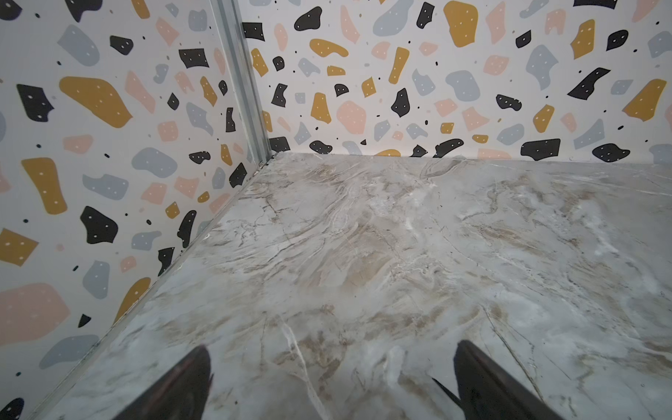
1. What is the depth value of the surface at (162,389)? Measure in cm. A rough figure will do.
It's roughly 7 cm from the lens.
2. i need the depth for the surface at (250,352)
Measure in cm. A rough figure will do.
Somewhere near 20 cm.
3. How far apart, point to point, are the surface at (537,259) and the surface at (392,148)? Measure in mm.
The distance is about 305 mm.
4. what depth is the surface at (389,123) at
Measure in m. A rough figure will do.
That's 0.47 m.
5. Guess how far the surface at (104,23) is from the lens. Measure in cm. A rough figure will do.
26 cm.
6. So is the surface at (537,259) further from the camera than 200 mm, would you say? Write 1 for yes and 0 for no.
1
